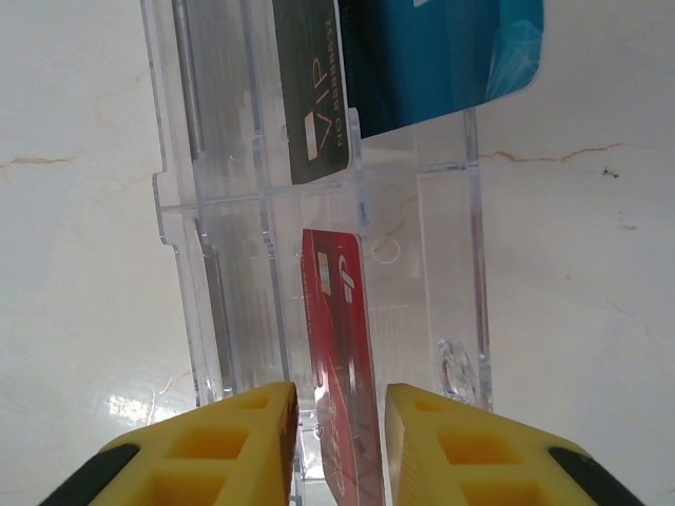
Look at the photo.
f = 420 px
- What is the distance between the camera and pixel column 229, row 319?
- 18.4 centimetres
- What is the distance between the camera and the rack at pixel column 211, row 264?
- 18.1 centimetres
- What is the distance between the camera and the red card at pixel column 335, row 316?
- 10.3 centimetres
- What is the distance between the camera and pixel column 471, row 326?
- 17.8 centimetres
- What is the distance between the camera and pixel column 267, row 147?
- 17.2 centimetres
- What is the distance between the camera and pixel column 460, row 323?
- 17.8 centimetres
